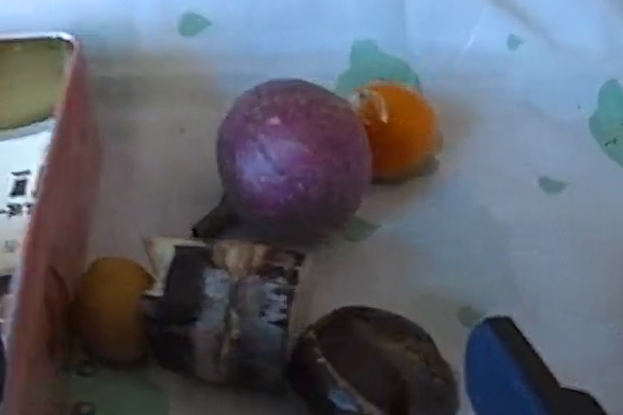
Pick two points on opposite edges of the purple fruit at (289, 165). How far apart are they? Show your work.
Physical size ≈ 4.9 cm
Endpoints: (215, 150), (371, 183)
Size in pixels = √((371 − 215)² + (183 − 150)²) = 159 px
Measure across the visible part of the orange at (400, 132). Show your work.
Physical size ≈ 3.7 cm
Endpoints: (387, 81), (413, 178)
Size in pixels = √((413 − 387)² + (178 − 81)²) = 100 px
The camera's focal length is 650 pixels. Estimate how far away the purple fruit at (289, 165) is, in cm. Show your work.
Depth = focal length × physical size ÷ size in pixels = 650 × 4.9 ÷ 159 = 20.0 cm
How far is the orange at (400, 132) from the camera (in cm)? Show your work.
Depth = focal length × physical size ÷ size in pixels = 650 × 3.7 ÷ 100 = 24.1 cm
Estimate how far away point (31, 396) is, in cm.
13.3
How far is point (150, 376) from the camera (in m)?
0.172
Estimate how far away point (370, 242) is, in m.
0.213
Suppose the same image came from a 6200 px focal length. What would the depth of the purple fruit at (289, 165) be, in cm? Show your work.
Depth = focal length × physical size ÷ size in pixels = 6200 × 4.9 ÷ 159 = 191.1 cm
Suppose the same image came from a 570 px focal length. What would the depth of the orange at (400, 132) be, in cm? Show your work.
Depth = focal length × physical size ÷ size in pixels = 570 × 3.7 ÷ 100 = 21.1 cm
